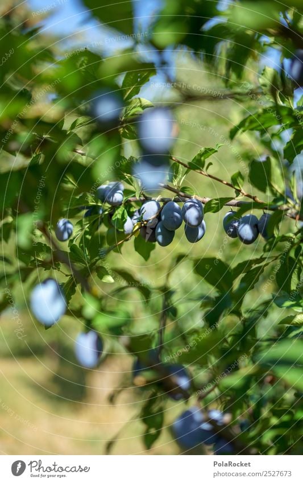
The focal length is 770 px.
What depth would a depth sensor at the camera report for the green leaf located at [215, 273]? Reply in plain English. Somewhere near 0.821 m.
